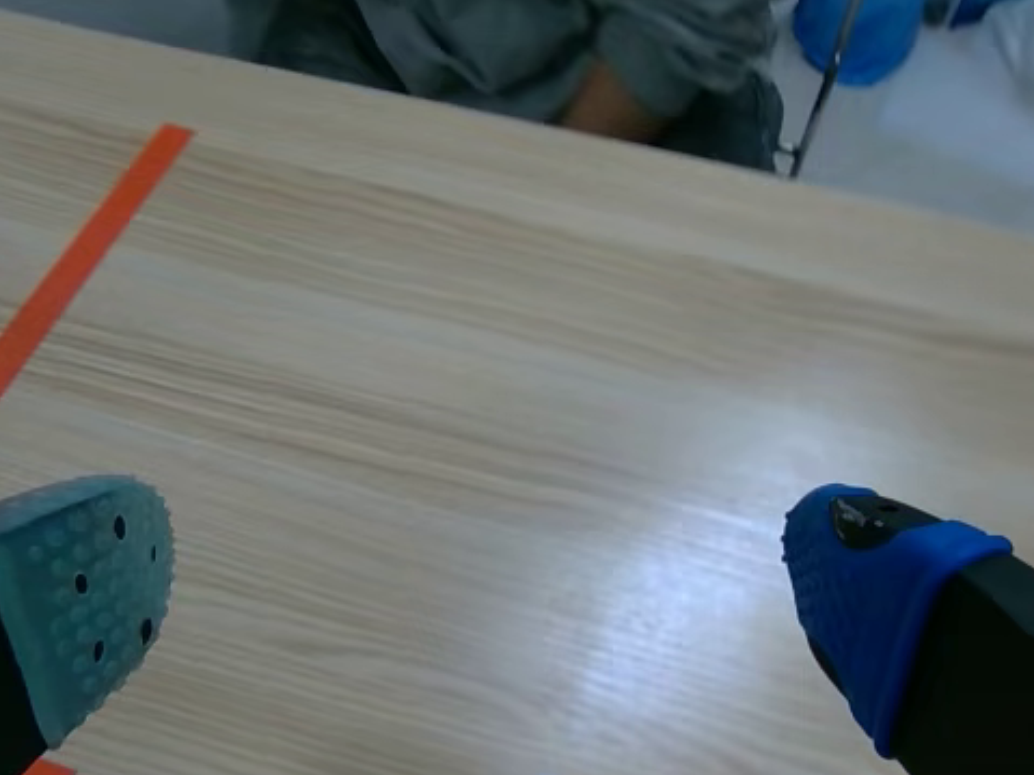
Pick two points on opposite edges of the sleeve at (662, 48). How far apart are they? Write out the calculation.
Actual span ≈ 13.6 cm
Endpoints: (596, 48), (767, 48)
Span in the image = 767 - 596 = 171 px
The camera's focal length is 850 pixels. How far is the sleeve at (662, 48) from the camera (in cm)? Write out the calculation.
Distance from the camera = focal length × actual span / span in the image = 850 × 13.6 / 171 = 67.6 cm
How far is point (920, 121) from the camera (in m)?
1.564
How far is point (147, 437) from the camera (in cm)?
36.6
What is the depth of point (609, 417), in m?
0.383
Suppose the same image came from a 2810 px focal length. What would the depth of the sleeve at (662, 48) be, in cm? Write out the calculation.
Distance from the camera = focal length × actual span / span in the image = 2810 × 13.6 / 171 = 223.5 cm
